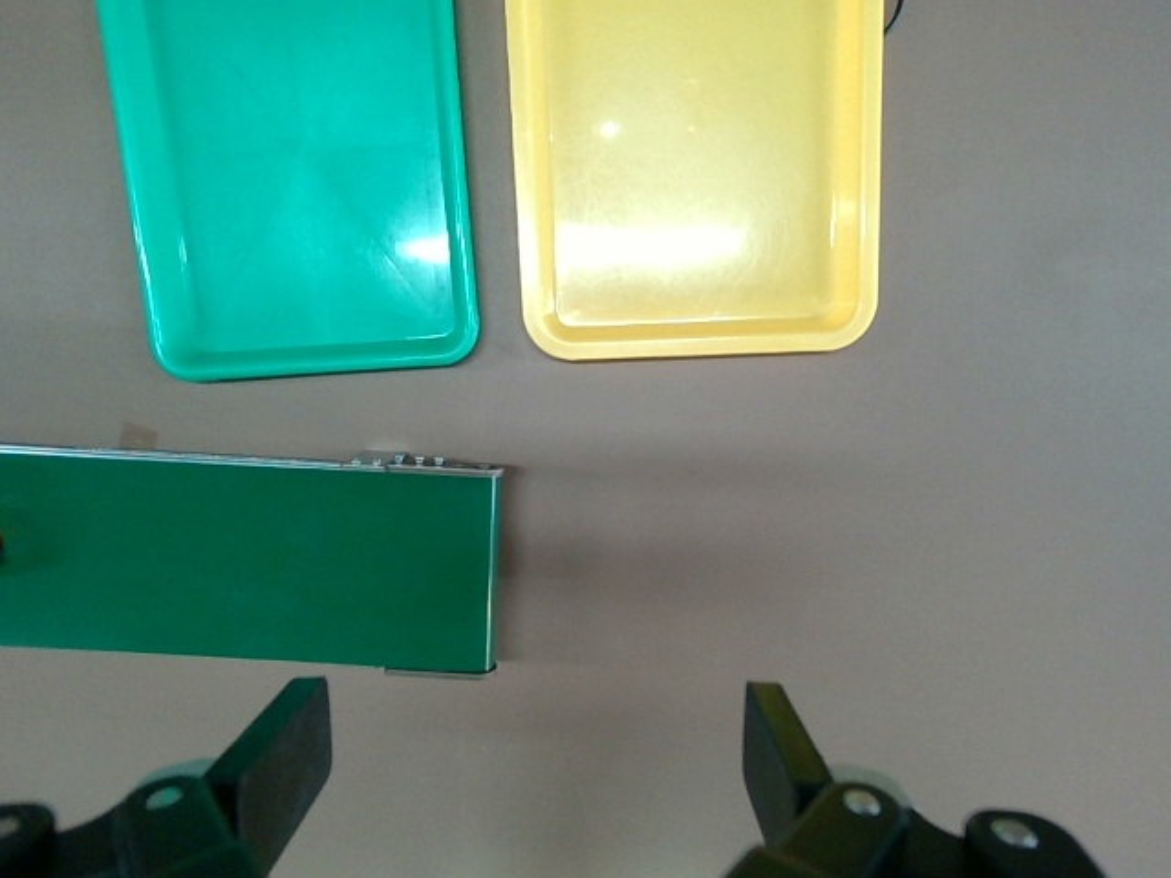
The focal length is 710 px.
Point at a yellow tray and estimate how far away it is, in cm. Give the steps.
Location: (698, 136)
Edges: (516, 180), (879, 180)
Apparent span = 879 - 516 = 363 px
Real span ≈ 26.5 cm
Depth = focal length × real span / apparent span = 710 × 26.5 / 363 = 51.8 cm
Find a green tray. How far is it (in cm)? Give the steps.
Location: (290, 132)
Edges: (129, 194), (462, 167)
Apparent span = √((462 - 129)² + (194 - 167)²) = 334 px
Real span ≈ 24.9 cm
Depth = focal length × real span / apparent span = 710 × 24.9 / 334 = 52.9 cm
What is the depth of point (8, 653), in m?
0.600
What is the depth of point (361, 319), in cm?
55.5
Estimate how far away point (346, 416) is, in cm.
56.7
